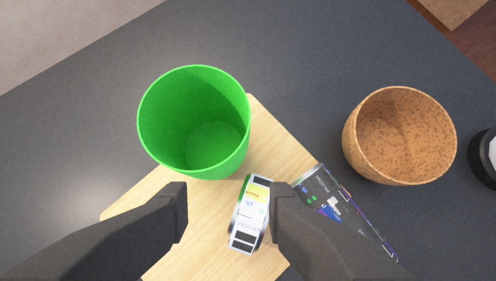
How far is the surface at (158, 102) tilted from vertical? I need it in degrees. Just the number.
1

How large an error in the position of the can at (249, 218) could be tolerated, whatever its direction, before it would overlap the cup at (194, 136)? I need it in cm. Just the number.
1.4

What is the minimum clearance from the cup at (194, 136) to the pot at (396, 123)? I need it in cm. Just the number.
11.7

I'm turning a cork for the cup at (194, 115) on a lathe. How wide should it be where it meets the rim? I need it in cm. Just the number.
9.3

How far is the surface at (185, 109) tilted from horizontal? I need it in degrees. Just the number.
87

